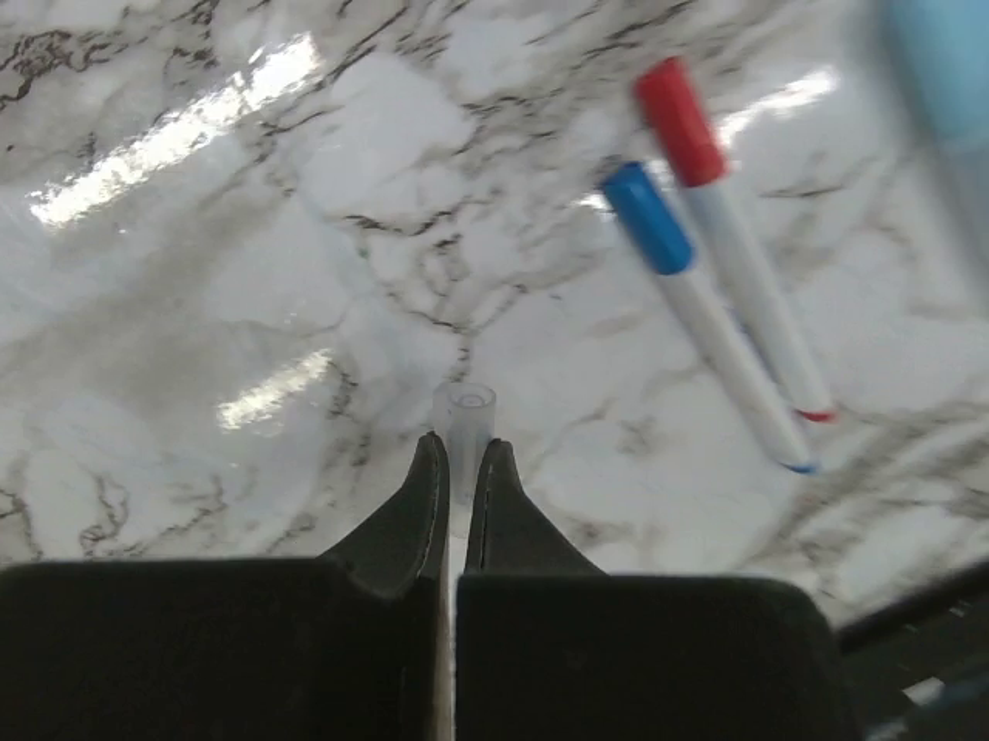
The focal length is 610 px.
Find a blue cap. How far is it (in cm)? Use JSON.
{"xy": [646, 219], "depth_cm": 15.7}
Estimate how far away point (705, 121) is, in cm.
14.8
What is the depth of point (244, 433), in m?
0.176
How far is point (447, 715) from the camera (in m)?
0.075
